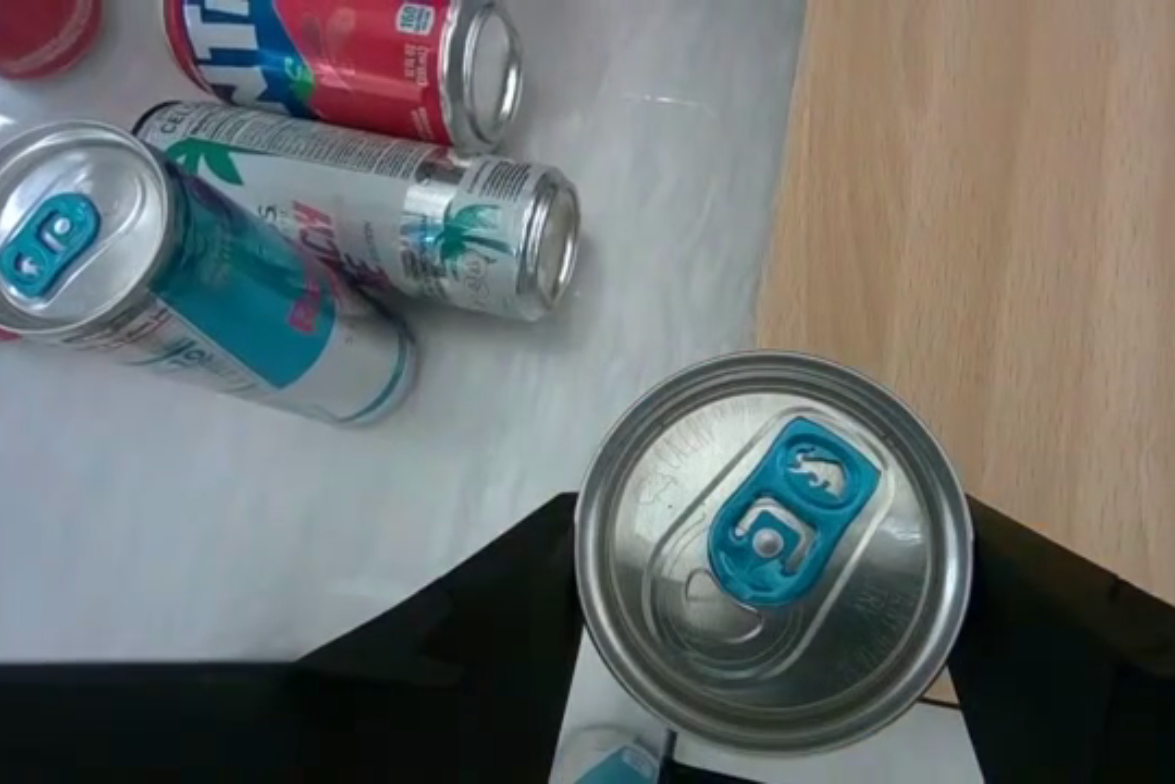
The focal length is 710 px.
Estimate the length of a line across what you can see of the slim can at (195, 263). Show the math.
True span ~ 5.0 cm
Edge pixels: (165, 375), (215, 192)
Span in the image = sqrt((215 - 165)**2 + (375 - 192)**2) = 190 px
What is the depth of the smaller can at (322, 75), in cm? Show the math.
True span ~ 12.4 cm
Edge pixels: (188, 75), (521, 75)
Span in the image = 521 - 188 = 333 px
Distance from the camera = focal length * true span / span in the image = 710 * 12.4 / 333 = 26.4 cm
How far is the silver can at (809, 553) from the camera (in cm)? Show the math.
True span ~ 4.9 cm
Edge pixels: (577, 553), (971, 553)
Span in the image = 971 - 577 = 394 px
Distance from the camera = focal length * true span / span in the image = 710 * 4.9 / 394 = 8.8 cm
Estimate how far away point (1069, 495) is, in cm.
22.7
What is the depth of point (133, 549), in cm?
28.2
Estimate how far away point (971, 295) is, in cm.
23.8
